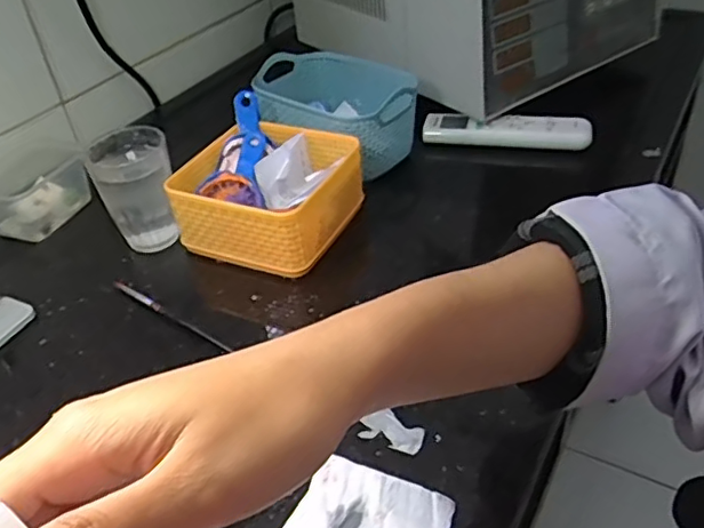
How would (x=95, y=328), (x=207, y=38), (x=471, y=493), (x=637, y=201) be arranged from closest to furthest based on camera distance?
1. (x=637, y=201)
2. (x=471, y=493)
3. (x=95, y=328)
4. (x=207, y=38)

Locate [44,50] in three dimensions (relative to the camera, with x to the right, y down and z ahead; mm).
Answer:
(-332, -230, 706)

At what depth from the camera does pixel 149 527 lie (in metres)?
0.16

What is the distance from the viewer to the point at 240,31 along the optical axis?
1075 mm

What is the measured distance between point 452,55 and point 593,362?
18.99 inches

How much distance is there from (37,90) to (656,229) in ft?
2.22

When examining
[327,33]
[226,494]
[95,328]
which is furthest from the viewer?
[327,33]

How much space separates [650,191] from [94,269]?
0.45 meters

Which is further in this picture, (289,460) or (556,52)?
(556,52)

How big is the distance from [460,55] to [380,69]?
0.281 feet

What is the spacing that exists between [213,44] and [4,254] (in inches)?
24.13

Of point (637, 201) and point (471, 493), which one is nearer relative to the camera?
point (637, 201)

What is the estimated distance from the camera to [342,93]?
743 mm

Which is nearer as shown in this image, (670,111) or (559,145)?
(559,145)

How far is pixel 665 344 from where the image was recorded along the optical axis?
0.29m

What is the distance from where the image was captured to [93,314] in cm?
51.8

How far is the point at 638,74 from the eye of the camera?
0.82 metres

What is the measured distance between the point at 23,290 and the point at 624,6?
0.71 metres

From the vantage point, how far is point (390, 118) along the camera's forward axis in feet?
2.07

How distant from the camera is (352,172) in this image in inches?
21.92

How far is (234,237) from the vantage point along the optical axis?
1.726 feet

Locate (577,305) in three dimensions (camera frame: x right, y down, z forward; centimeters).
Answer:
(9.8, 1.8, 27.9)

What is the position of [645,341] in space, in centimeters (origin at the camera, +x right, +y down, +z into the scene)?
(13.2, 3.5, 29.0)
